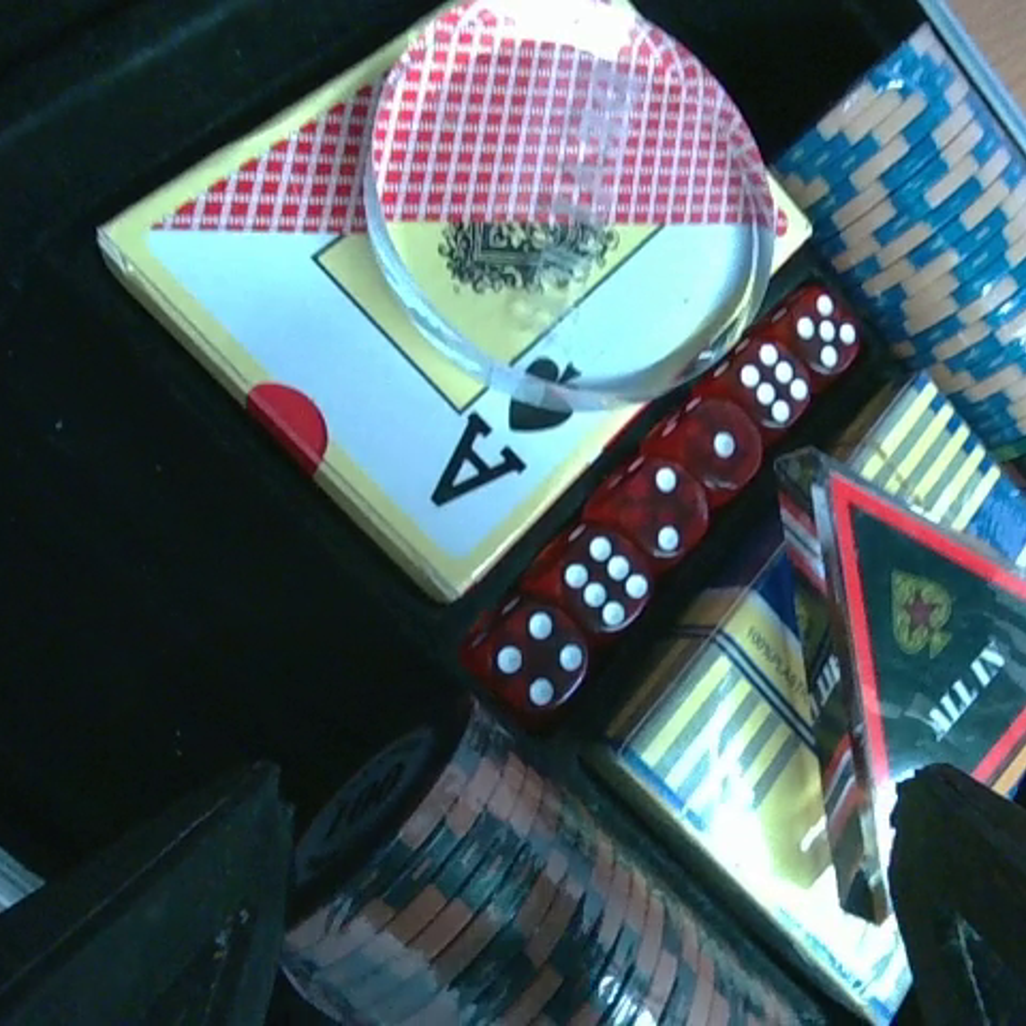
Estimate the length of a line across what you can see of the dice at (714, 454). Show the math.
Real span ≈ 1.6 cm
Opposite edges: (676, 416), (744, 484)
Span in pixels = √((744 − 676)² + (484 − 416)²) = 96 px
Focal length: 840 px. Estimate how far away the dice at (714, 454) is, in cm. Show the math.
Depth = focal length × real span ÷ span in pixels = 840 × 1.6 ÷ 96 = 14.0 cm
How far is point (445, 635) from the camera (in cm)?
12.1
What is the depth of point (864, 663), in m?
0.121
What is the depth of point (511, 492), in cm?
11.8
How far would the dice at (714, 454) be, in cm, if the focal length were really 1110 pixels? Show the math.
Depth = focal length × real span ÷ span in pixels = 1110 × 1.6 ÷ 96 = 18.5 cm
